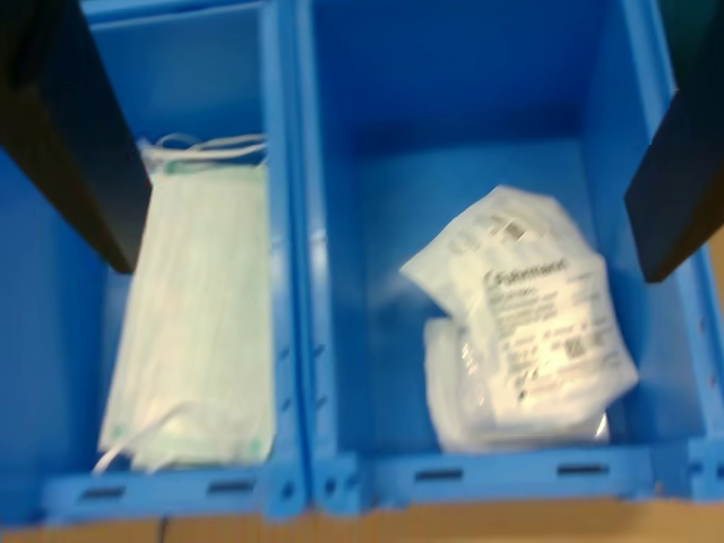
1. Camera-to-white sachets at (x=522, y=322) range?
0.310 meters from the camera.
2. For this image, determine the depth of the spot at (x=380, y=479).
0.302 meters, roughly.
3. Please tell me the depth of the spot at (x=52, y=518) as seen from the camera.
I'd estimate 0.318 meters.
4. From where the camera stands, is the spot at (x=19, y=199) or the spot at (x=371, y=233) closer?
The spot at (x=19, y=199), I think.
5. Estimate the camera's range to the spot at (x=3, y=252).
Its depth is about 0.330 meters.
6. distance camera the spot at (x=8, y=473)
0.315 meters.
